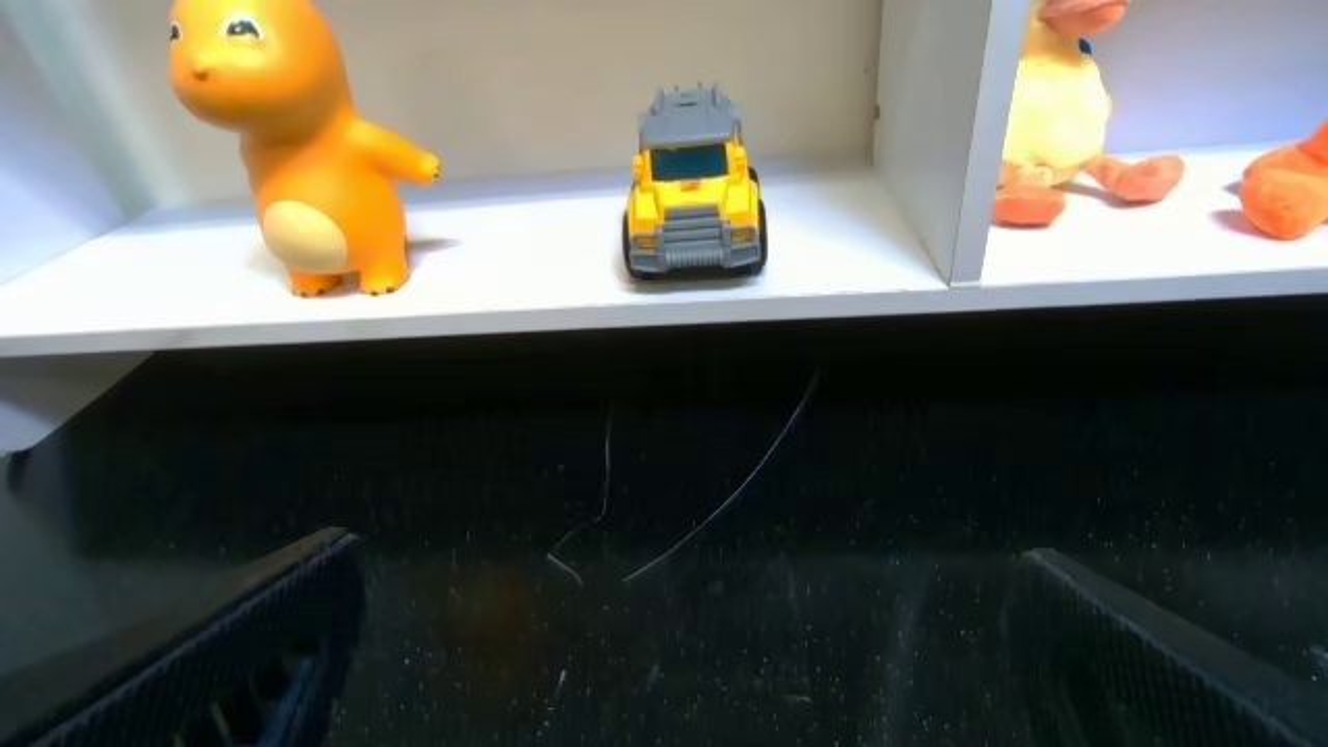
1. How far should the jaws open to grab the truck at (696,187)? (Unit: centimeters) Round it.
roughly 5 cm
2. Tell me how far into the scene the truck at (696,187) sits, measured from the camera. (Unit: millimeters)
It's roughly 282 mm from the lens.
